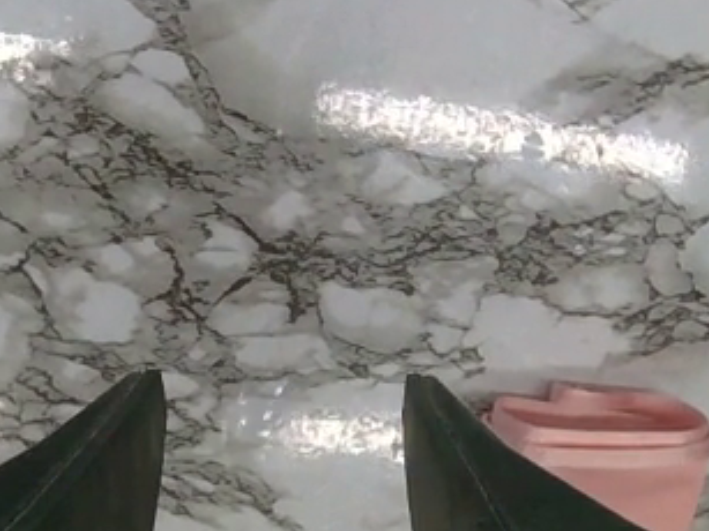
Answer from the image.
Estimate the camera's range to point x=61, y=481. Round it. 0.10 m
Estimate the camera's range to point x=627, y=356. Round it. 0.35 m
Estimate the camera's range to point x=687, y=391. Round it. 0.36 m
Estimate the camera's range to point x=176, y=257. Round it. 0.30 m
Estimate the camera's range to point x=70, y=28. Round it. 0.27 m
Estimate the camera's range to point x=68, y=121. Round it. 0.28 m
